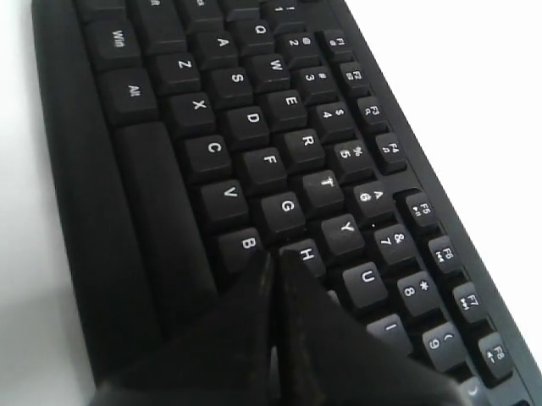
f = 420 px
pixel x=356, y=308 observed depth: 14.1 cm.
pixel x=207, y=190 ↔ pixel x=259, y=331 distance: 7.7 cm.
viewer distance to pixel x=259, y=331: 7.4 cm.
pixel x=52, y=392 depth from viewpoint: 12.5 cm.
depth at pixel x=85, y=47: 15.9 cm.
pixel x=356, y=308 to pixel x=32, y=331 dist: 10.3 cm.
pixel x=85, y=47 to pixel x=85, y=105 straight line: 2.6 cm.
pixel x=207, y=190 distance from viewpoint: 14.4 cm.
